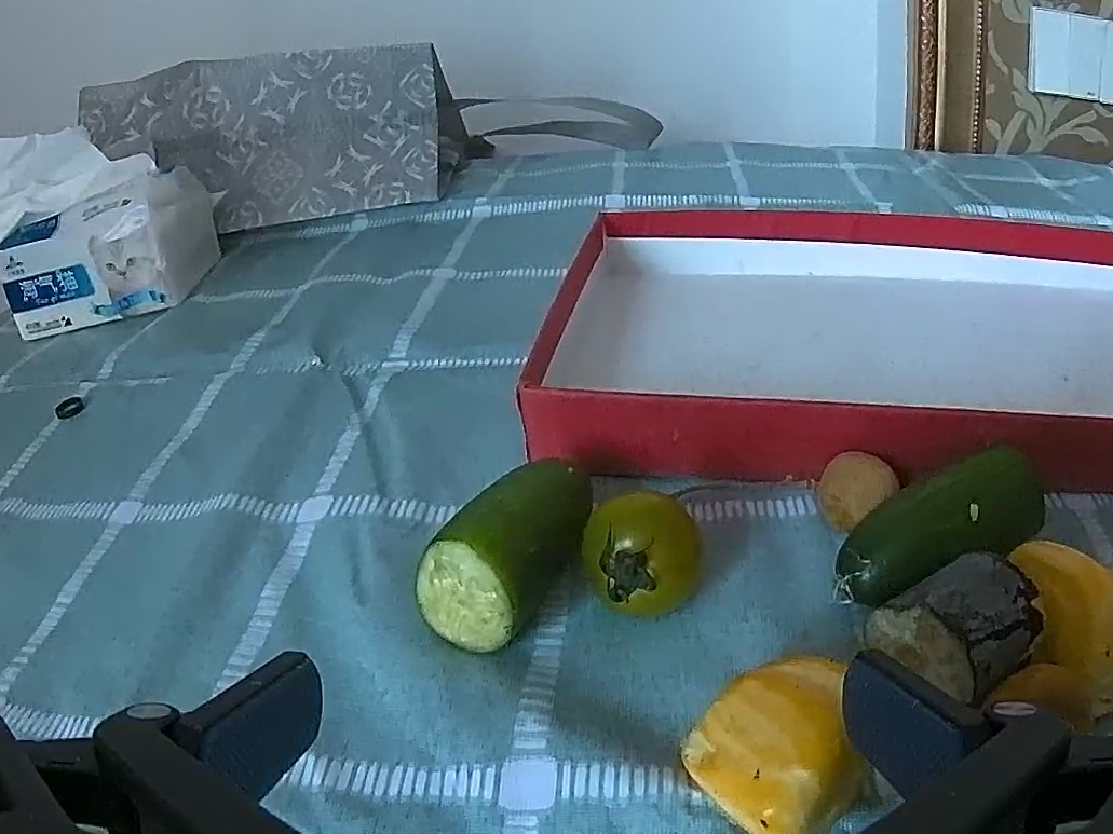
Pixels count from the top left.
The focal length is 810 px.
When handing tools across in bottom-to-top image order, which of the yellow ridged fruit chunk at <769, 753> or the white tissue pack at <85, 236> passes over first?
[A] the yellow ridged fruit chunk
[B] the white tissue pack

A

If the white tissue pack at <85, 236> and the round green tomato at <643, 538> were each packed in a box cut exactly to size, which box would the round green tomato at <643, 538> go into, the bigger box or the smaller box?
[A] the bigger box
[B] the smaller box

B

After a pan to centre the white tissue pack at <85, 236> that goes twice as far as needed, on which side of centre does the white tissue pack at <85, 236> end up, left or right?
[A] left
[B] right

B

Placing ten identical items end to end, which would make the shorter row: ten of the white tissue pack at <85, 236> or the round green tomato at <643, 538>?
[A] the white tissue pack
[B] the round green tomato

B

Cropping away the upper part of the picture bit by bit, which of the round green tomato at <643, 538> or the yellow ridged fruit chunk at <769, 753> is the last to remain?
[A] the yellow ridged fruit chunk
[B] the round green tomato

A

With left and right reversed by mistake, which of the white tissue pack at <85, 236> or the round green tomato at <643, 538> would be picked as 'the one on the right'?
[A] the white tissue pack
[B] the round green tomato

A

